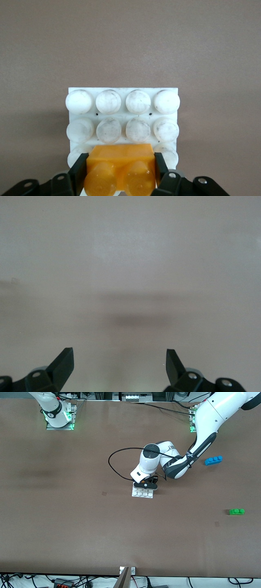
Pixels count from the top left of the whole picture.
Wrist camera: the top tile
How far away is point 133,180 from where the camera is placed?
0.127m

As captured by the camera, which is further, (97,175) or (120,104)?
(120,104)

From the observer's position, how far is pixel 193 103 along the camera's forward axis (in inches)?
7.56

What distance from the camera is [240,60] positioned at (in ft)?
0.623

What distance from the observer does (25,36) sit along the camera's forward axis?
179 mm

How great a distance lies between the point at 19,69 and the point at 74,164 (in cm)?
13.1

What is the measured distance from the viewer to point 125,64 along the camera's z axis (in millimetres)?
186

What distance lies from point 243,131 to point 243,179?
6.2cm

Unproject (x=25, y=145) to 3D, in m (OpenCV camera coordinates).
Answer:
(-0.128, 0.056, 0.190)

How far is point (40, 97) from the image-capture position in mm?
186

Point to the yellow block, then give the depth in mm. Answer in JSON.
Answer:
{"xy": [120, 168], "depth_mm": 140}

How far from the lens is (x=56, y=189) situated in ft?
0.313

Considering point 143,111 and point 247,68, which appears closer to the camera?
point 143,111

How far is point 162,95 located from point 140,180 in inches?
3.27

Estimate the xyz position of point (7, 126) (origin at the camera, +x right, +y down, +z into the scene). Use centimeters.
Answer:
(-14.8, 3.2, 18.7)

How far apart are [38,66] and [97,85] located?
7.1 centimetres

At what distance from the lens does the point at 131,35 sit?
18.3 centimetres

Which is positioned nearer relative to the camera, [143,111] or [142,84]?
[143,111]
